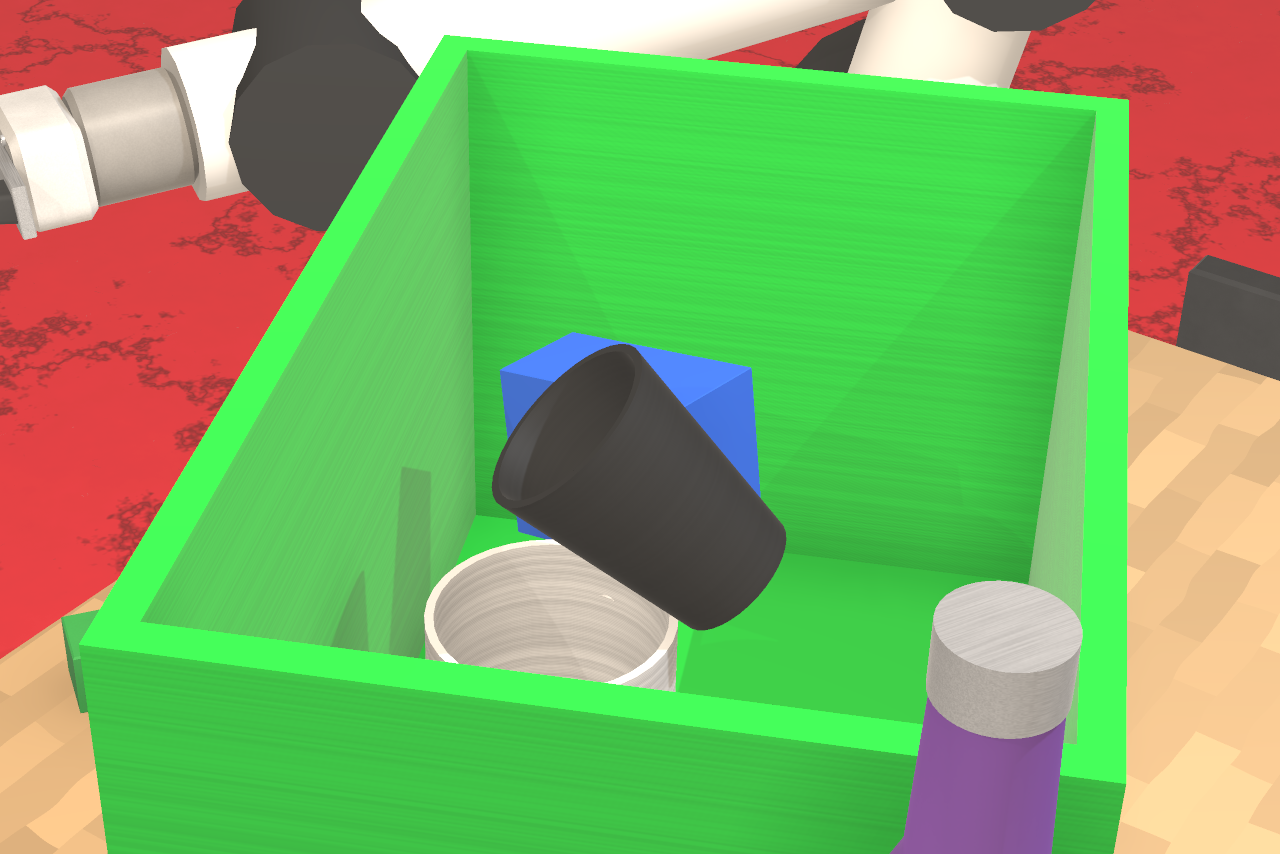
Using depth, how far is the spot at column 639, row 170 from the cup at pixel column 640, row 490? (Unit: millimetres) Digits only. 223
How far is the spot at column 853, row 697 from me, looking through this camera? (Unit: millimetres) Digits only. 916
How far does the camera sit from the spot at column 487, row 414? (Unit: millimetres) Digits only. 982
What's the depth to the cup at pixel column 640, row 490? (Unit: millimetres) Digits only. 717
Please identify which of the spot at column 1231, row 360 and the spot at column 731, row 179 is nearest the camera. spot at column 731, row 179
